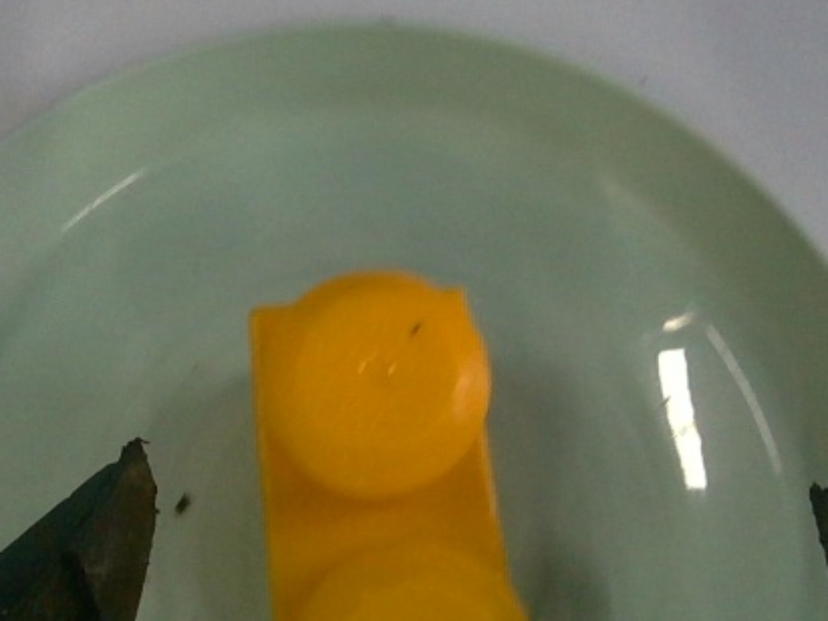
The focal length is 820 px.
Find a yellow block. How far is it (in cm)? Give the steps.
Location: (387, 519)
Edge pixels: (266, 540), (498, 517)
Span in the image = √((498 − 266)² + (540 − 517)²) = 233 px
Real span ≈ 2.7 cm
Distance = focal length × real span ÷ span in the image = 820 × 2.7 ÷ 233 = 9.5 cm
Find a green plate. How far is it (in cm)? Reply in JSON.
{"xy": [49, 232], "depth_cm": 14.1}
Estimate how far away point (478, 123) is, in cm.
15.7
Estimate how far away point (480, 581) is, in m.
0.085
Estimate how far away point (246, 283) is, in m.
0.146
